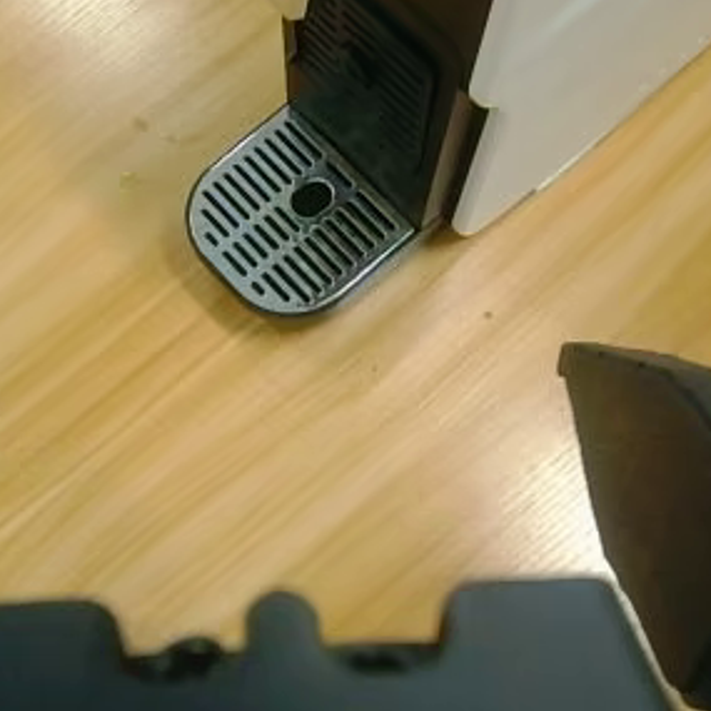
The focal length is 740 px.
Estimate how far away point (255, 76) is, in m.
0.360
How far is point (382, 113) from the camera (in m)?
0.271
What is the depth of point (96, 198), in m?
0.351
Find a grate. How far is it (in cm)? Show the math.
Position in the image: (290, 228)
Edge pixels: (222, 157), (352, 287)
Apparent size = √((352 - 222)² + (287 - 157)²) = 184 px
True size ≈ 8.3 cm
Distance = focal length × true size / apparent size = 740 × 8.3 / 184 = 33.4 cm
